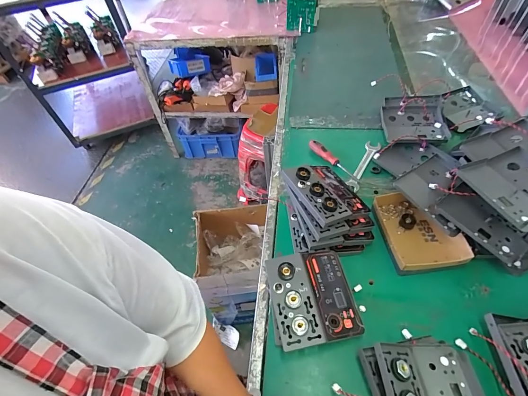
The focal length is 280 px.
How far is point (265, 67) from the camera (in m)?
1.423
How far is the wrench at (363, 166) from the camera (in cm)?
74.9
